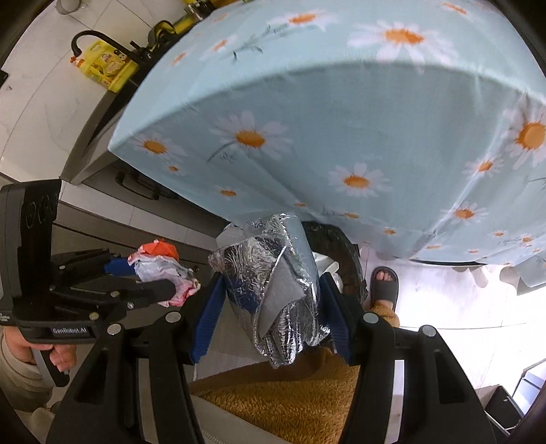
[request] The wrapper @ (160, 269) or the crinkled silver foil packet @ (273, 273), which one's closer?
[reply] I'd say the crinkled silver foil packet.
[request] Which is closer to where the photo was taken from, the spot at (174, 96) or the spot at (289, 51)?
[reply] The spot at (289, 51) is the nearer one.
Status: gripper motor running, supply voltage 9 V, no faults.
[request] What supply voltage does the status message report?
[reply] 9 V
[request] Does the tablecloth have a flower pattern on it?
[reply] Yes, it does.
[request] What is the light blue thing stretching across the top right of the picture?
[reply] It is a tablecloth with a daisy print.
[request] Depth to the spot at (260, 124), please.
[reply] Close to 0.129 metres.
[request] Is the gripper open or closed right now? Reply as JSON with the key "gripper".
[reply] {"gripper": "closed"}
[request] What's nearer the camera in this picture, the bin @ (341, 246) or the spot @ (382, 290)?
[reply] It looks like the bin is nearer.
